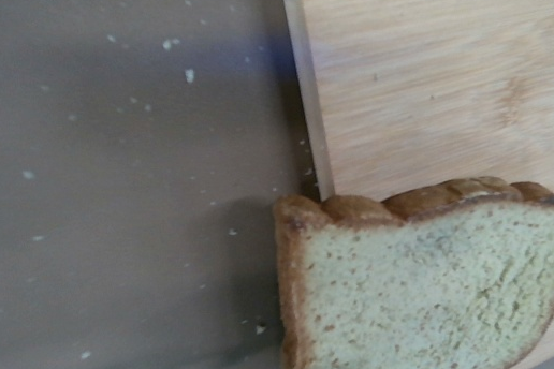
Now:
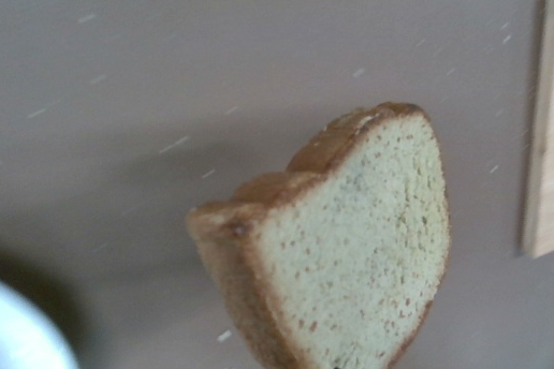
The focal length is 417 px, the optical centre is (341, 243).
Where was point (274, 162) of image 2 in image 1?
out of view
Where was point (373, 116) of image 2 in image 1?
moved
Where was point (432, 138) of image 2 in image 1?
moved
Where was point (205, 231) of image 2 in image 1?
moved
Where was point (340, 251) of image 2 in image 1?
moved
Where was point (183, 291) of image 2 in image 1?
out of view
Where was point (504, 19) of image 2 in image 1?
[150, 28]
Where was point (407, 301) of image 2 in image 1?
moved
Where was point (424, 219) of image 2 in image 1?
moved
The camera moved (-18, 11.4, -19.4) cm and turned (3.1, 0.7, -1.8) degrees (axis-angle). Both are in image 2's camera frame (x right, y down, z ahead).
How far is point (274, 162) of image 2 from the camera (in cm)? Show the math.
In image 1: out of view, so can't triangulate
Estimated depth ≈ 29.1 cm
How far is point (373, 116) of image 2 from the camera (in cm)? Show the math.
In image 1: it moved, so can't triangulate
Estimated depth ≈ 16.1 cm
